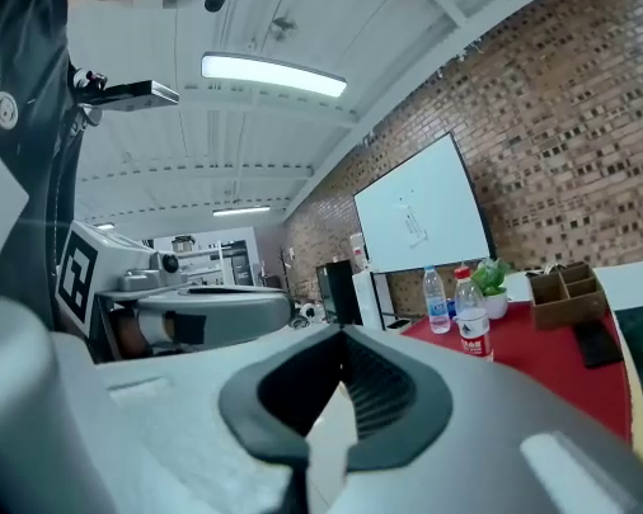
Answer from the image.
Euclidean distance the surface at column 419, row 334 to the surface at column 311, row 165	354 centimeters
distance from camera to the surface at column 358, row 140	217 centimeters
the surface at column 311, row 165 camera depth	344 centimeters
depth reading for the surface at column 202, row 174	271 centimeters
